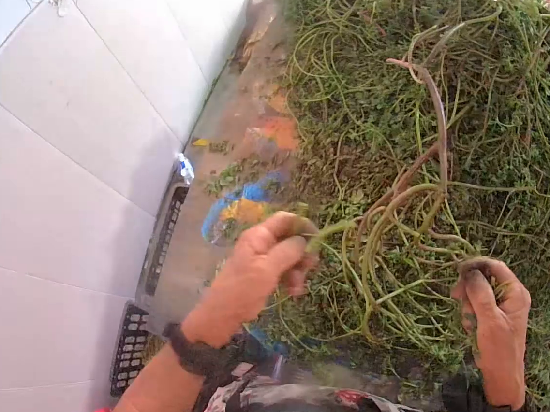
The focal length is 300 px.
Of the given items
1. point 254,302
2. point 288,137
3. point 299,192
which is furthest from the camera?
point 288,137

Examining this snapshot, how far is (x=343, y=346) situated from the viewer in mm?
372

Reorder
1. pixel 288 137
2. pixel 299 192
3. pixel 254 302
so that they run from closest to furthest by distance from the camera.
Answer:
pixel 254 302 → pixel 299 192 → pixel 288 137

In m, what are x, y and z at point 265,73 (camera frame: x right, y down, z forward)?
(-0.024, -0.286, 0.595)

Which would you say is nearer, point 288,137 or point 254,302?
point 254,302

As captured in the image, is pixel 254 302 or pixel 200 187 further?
pixel 200 187

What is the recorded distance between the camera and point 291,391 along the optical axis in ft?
0.998

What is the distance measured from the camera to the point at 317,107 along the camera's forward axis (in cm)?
51.3

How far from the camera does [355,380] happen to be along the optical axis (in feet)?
1.166

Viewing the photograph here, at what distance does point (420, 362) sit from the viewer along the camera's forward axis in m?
0.341

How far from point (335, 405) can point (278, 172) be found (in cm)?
36.4

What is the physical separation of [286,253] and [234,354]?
0.122 m

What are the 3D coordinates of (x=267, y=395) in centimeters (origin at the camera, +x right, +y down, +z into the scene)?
(-1.3, 23.4, 31.6)

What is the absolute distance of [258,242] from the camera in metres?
0.271

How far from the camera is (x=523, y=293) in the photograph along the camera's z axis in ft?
0.612

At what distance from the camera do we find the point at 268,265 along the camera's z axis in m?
0.256

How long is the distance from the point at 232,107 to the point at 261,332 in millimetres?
432

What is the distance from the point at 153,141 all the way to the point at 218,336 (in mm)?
1230

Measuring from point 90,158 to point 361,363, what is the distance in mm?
1171

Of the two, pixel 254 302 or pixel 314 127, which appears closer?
pixel 254 302

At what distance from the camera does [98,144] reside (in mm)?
1033

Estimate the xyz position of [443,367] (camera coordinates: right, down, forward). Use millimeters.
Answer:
(242, 225, 328)

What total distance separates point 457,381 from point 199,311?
1.226 feet
